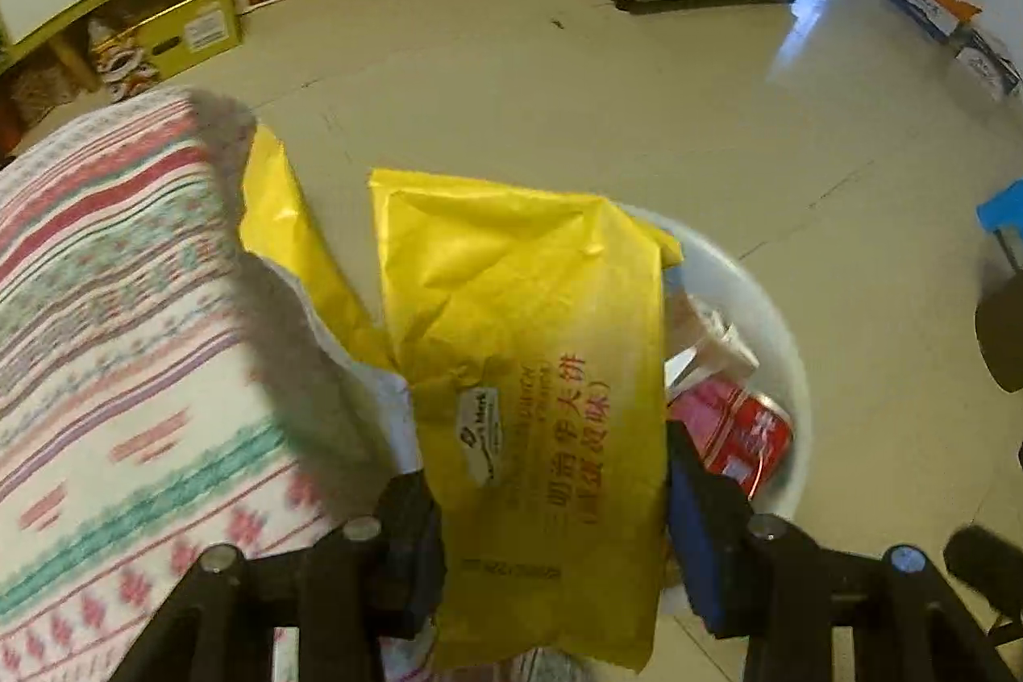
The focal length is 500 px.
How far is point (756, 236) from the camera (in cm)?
66.6
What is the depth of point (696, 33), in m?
0.91
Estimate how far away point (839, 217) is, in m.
0.74
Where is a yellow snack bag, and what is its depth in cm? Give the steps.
Position in the image: (523, 303)
Edges: (415, 418), (663, 422)
Size in pixels = √((663 - 415)² + (422 - 418)²) = 248 px
Physical size ≈ 5.1 cm
Distance from the camera = focal length · physical size / size in pixels = 500 · 5.1 / 248 = 10.3 cm
